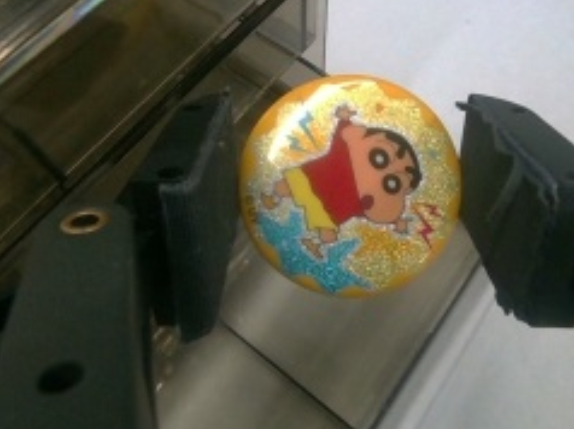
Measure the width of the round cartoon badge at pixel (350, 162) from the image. Something like 4.3 centimeters.
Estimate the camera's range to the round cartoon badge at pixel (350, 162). It's roughly 9.7 centimeters from the lens.
